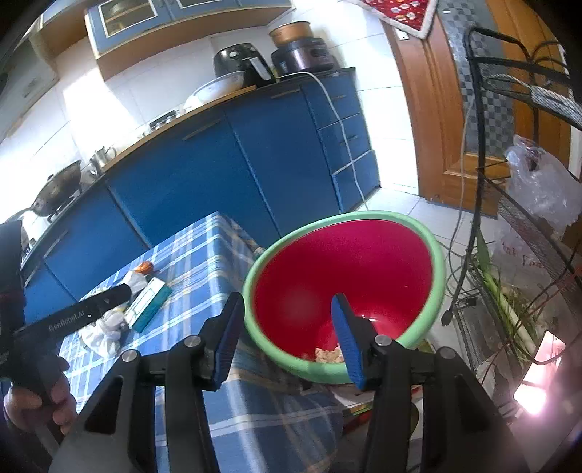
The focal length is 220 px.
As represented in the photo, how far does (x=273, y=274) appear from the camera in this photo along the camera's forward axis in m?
0.33

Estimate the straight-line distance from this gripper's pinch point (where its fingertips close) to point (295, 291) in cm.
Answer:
24.1

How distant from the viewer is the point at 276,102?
764 millimetres

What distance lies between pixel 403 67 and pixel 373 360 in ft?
3.64

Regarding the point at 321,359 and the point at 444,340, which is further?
the point at 444,340

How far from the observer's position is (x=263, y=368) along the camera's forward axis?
217mm

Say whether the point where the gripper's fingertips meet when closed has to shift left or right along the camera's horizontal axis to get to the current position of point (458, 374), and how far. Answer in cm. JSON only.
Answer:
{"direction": "right", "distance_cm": 5.9}

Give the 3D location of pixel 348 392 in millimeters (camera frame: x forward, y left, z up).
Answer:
(330, -110, -278)

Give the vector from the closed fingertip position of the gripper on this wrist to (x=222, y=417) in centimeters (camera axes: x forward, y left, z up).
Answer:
(0.7, 5.6, -10.9)

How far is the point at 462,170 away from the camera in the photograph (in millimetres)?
377

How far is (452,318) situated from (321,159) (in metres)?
0.87

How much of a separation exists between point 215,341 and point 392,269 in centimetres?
31.9

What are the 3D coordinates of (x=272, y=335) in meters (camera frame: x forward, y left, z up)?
(0.272, 0.020, -0.123)

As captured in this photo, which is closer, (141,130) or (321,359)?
(321,359)

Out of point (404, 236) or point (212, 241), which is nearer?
point (404, 236)

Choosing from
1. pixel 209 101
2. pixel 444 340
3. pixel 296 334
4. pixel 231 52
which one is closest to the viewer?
pixel 296 334

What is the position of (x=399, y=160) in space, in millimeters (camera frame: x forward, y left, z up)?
(1112, -635, 458)

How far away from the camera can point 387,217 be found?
293 mm

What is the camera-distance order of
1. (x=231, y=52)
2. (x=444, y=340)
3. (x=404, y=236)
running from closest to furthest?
1. (x=404, y=236)
2. (x=444, y=340)
3. (x=231, y=52)

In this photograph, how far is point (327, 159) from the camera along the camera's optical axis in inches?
39.95

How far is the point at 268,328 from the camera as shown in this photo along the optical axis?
0.27 meters

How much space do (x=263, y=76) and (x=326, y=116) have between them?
34.7 centimetres

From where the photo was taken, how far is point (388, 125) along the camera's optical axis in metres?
1.01

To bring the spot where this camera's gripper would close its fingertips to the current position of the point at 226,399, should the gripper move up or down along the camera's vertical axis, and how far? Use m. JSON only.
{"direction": "down", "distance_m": 0.098}

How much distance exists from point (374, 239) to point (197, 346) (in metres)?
0.31

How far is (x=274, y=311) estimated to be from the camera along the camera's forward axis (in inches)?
12.34

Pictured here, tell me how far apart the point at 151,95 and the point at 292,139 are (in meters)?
0.82
